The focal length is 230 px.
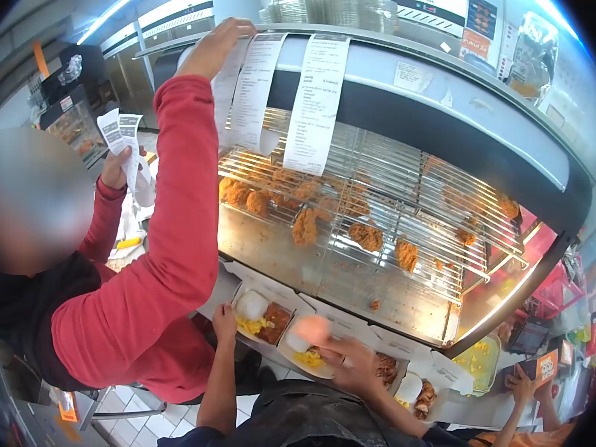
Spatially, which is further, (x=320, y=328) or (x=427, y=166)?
(x=427, y=166)

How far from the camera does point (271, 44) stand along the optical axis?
0.863 feet

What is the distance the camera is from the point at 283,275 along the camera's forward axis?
57.3 centimetres

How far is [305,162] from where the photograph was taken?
30.2cm

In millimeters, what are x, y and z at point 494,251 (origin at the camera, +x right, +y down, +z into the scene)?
(507, 65, 423)

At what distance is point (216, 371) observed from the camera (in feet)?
1.369

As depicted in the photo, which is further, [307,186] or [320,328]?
[307,186]

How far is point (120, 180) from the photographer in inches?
14.44

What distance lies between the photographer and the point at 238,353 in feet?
3.784

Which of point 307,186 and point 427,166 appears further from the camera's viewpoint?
point 307,186

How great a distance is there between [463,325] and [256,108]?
0.747 metres

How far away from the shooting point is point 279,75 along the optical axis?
27.7 cm

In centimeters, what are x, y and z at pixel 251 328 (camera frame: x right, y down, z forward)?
(-12.8, 29.8, 59.2)

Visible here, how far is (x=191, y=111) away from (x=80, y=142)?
164.3 centimetres

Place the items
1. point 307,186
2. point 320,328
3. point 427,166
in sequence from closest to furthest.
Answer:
point 320,328 → point 427,166 → point 307,186

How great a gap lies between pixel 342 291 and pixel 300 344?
0.188m

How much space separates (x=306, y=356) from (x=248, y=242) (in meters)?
0.360

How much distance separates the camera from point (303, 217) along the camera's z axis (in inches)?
22.88

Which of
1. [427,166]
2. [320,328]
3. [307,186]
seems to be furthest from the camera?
[307,186]

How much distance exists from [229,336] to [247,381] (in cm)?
46.0

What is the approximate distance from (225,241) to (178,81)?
50.2 centimetres

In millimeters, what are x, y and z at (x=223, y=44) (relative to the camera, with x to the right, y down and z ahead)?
(-91, -235, 220)

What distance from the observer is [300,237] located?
570 millimetres
